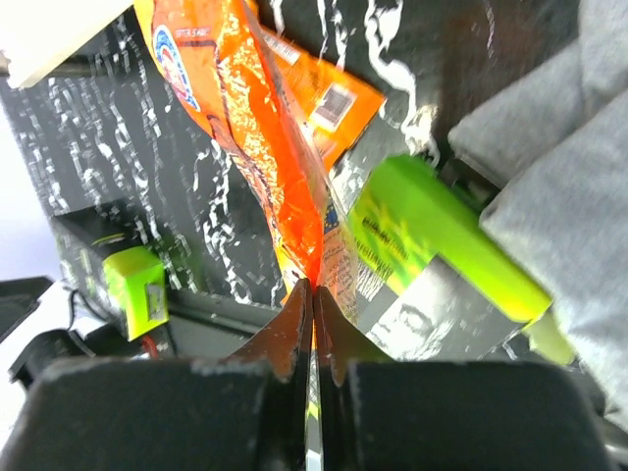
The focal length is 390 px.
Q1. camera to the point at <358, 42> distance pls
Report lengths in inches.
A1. about 8.8 in

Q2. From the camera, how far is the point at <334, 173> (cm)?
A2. about 26.5 cm

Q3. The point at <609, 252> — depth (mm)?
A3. about 152 mm

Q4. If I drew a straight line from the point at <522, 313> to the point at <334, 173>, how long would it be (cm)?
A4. about 15.0 cm

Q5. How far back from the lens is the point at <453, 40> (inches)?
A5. about 7.5 in

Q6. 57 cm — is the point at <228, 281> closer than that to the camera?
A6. yes

